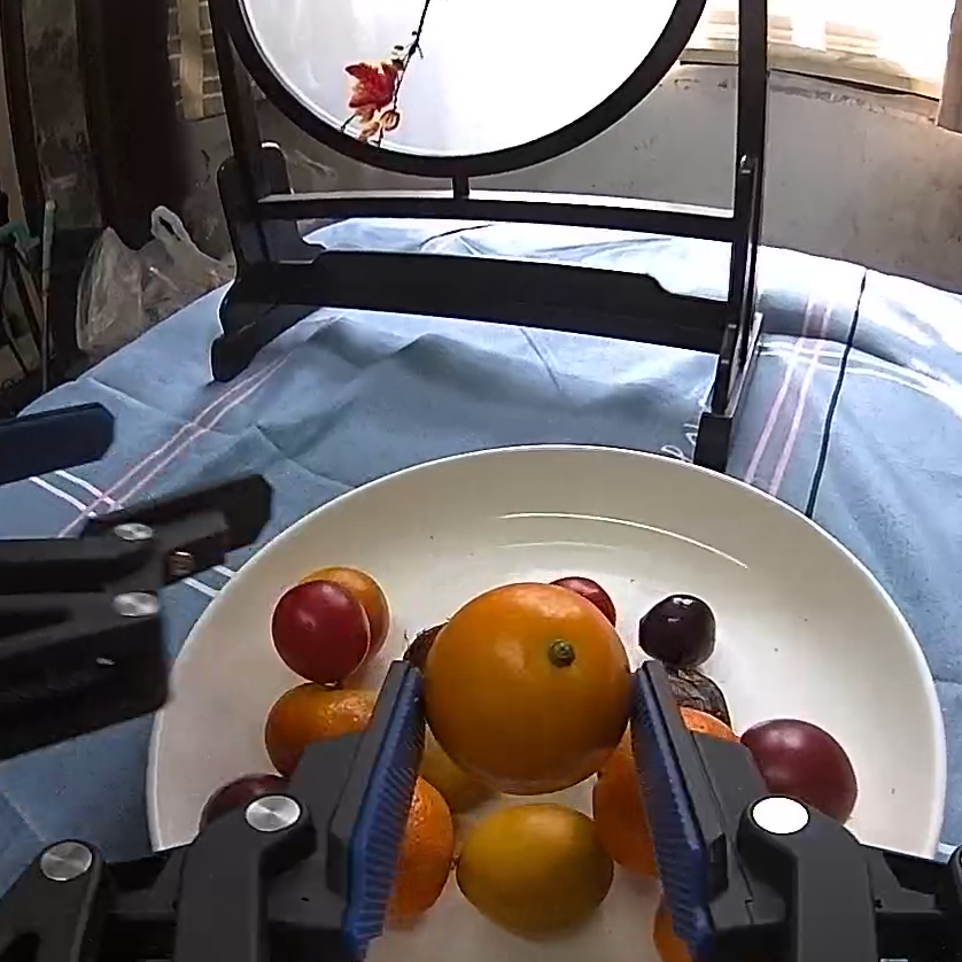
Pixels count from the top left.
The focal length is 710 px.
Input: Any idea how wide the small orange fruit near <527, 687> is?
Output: 3.4 centimeters
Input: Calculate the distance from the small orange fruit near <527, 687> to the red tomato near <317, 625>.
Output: 11.7 centimeters
